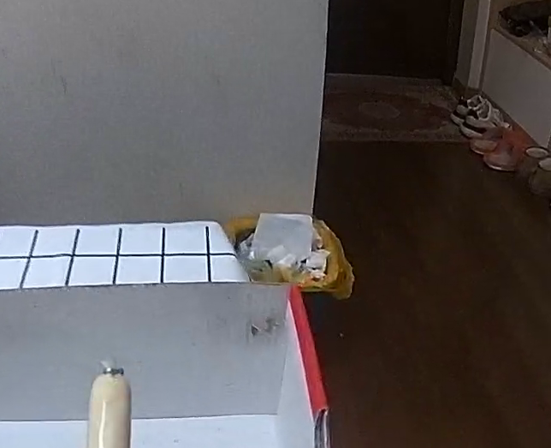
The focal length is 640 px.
Does the box at pixel [50, 323] fall at a range of less than 6 inches from the camera? Return a boolean.
=> False
Does the pale sausage stick at pixel [108, 443] fall at a range of less than 11 inches from the camera? Return a boolean.
=> True
Does point [514, 400] fall at a range of less than 30 inches from the camera? Return a boolean.
=> False
Does point [364, 316] fall at a range of less than 40 inches from the camera? Return a boolean.
=> False
Does point [106, 134] fall at a range of less than 67 inches from the camera? Return a boolean.
=> True
Does point [243, 0] fall at a range of less than 29 inches from the camera? Return a boolean.
=> False
Need to know the nearer one: point [303, 18] or point [508, 134].
=> Closer: point [303, 18]
What is the Euclidean distance between the box at pixel [50, 323] and point [486, 133]?
=> I'd say 94.0 inches.
